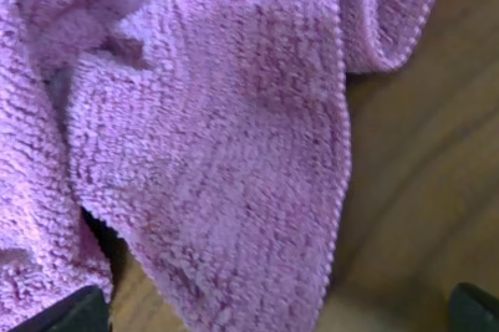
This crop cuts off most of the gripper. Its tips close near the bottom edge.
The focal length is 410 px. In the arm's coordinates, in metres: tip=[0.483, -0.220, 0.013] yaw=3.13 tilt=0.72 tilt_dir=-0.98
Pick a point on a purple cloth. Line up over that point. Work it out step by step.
Purple cloth: at (111, 77)
Going straight down, the gripper lands at: (274, 315)
Error right in the image ≈ -0.050 m
Error up in the image ≈ 0.063 m
Image right, in the arm's axes = (cos(yaw), sin(yaw)) = (cos(3.13), sin(3.13)) = (-1.000, 0.012)
Image up, in the arm's axes = (-sin(yaw), cos(yaw)) = (-0.012, -1.000)
Move = error right × image right + error up × image up = -0.050 × (-1.000, 0.012) + 0.063 × (-0.012, -1.000) = (0.049, -0.064) m
New position = tip + move = (0.483, -0.220) + (0.049, -0.064) = (0.532, -0.284) m
Distance to move = √(0.049² + (-0.064)²) = 0.081 m
Already lined up (within 0.02 m)? 0.081 ≥ 0.02, so no
